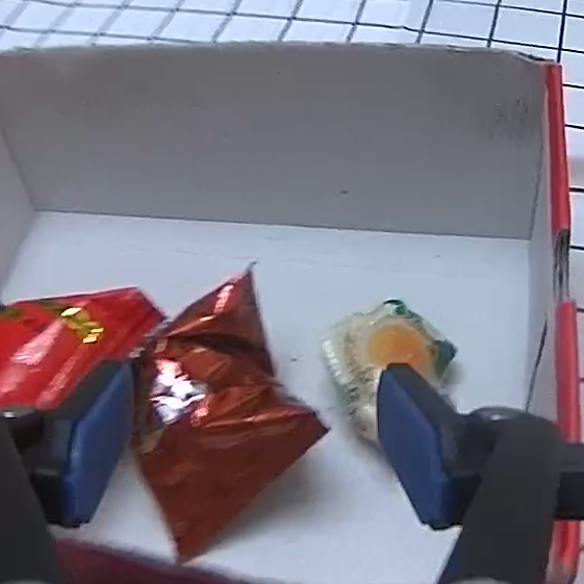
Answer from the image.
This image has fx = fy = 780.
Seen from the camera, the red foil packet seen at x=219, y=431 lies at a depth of 26.4 cm.
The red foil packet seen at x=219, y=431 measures 5.9 cm across.
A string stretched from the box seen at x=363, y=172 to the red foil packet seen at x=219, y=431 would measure 14.9 cm.
